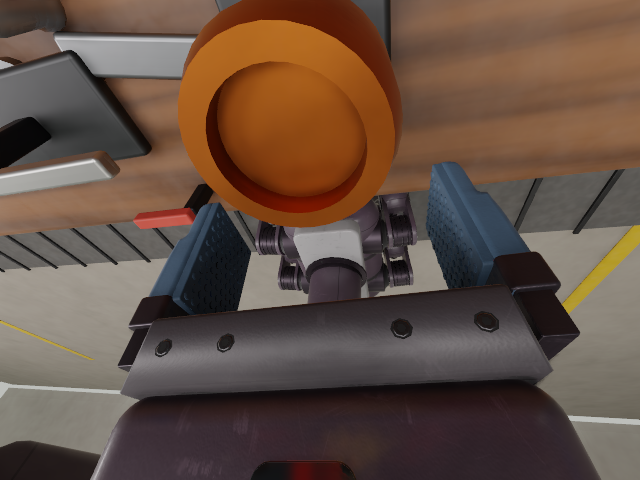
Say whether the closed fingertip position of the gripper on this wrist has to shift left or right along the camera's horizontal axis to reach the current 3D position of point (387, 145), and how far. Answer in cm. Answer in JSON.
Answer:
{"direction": "right", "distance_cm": 2.7}

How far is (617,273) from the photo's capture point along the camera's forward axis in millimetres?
1624

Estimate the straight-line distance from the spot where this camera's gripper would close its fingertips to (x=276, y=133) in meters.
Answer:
0.049

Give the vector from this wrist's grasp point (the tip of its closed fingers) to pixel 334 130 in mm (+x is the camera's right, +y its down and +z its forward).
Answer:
(4, -42, 1)

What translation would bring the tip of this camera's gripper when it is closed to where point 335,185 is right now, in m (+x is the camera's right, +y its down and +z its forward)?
(0.006, -0.020, 0.026)

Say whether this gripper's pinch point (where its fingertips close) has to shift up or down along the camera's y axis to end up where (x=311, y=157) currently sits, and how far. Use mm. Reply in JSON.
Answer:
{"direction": "up", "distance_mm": 32}

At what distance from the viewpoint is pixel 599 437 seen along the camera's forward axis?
14.189ft

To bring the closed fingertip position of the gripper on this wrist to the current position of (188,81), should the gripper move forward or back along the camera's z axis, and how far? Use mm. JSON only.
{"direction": "back", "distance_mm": 24}

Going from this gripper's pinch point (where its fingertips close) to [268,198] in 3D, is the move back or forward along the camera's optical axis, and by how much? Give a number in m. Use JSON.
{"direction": "forward", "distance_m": 0.028}

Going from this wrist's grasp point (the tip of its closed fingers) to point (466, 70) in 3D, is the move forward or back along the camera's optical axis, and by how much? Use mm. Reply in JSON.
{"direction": "forward", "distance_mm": 91}

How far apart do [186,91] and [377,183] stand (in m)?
0.094

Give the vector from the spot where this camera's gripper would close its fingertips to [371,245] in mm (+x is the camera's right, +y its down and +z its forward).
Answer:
(148, 28, 651)

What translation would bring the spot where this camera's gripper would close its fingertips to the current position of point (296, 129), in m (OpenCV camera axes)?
(-0.015, -0.043, 0.002)

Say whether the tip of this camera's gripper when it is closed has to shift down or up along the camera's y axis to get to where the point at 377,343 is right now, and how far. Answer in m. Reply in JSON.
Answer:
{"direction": "down", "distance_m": 0.035}

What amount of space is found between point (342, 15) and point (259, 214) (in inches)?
3.97

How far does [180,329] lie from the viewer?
73 mm

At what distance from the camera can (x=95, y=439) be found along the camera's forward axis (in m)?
5.926

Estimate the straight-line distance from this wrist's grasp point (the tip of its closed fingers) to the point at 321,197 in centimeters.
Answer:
3.2

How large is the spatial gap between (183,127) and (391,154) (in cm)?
9.6

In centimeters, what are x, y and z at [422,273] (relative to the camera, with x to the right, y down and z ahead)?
(69.3, 22.7, 179.7)
